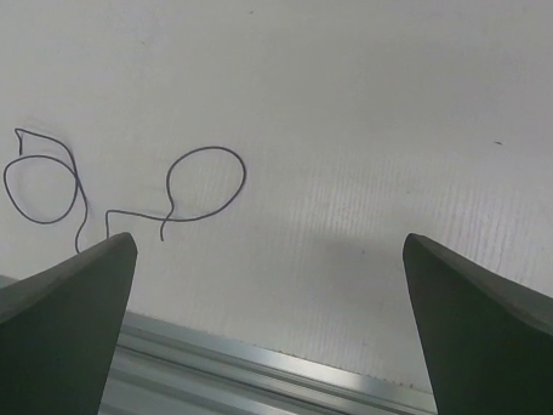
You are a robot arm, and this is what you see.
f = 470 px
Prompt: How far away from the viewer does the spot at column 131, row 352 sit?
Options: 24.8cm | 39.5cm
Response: 39.5cm

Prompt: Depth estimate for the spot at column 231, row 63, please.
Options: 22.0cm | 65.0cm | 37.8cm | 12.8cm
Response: 37.8cm

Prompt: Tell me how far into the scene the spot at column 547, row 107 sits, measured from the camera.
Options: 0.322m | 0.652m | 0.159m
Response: 0.322m

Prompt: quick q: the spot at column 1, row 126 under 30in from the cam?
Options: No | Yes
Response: Yes

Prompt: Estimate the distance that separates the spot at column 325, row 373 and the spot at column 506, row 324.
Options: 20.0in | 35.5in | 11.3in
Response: 11.3in

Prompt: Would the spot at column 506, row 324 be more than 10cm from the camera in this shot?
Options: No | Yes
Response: No

